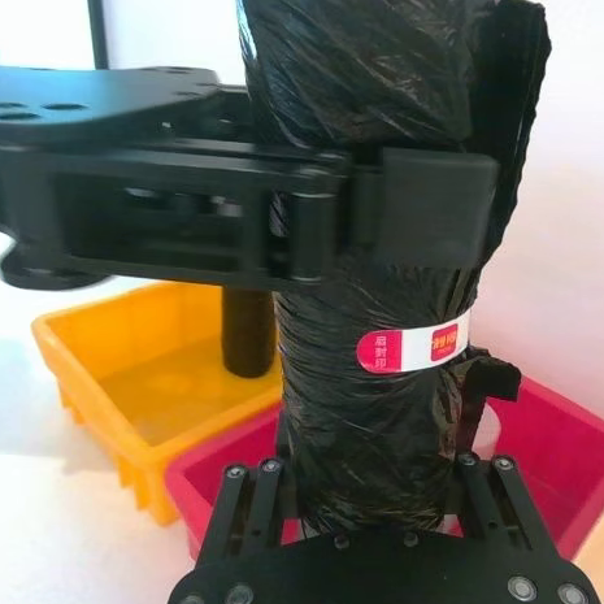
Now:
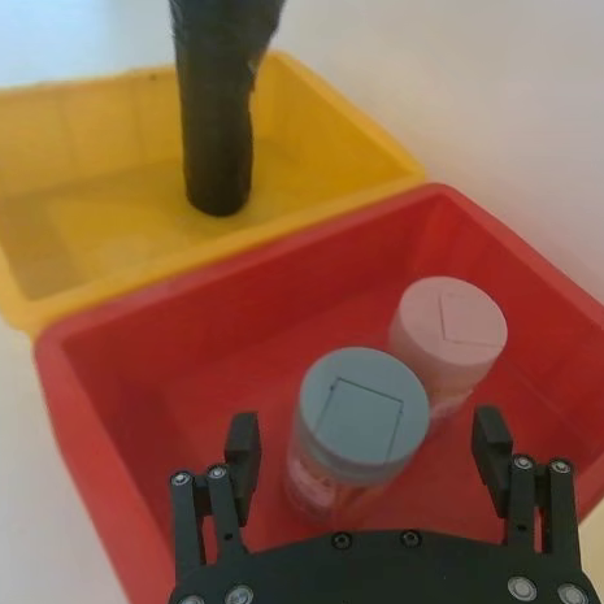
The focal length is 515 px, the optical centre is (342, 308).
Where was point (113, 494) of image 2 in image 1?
hidden
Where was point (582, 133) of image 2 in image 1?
[515, 280]
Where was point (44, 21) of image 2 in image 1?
hidden
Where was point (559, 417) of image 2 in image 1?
[554, 495]
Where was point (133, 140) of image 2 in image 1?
[178, 329]
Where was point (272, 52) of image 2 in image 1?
hidden
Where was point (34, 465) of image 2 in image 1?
[146, 591]
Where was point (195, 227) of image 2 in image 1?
[236, 389]
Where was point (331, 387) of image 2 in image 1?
hidden
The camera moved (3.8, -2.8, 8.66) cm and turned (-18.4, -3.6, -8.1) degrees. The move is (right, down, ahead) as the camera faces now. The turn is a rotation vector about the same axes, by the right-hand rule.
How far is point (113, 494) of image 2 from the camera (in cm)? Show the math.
Same point in image 1: hidden, so can't triangulate
Estimated depth: about 16.7 cm
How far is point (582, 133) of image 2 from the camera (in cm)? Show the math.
Same point in image 1: (515, 280)
Lens distortion: small
Corrected for the turn = (515, 280) rotated by (18.4, 3.6, 8.1) degrees = (580, 133)
Shift in x = 580 - 582 = -2 px, too small to triangulate
Estimated depth: about 28.8 cm
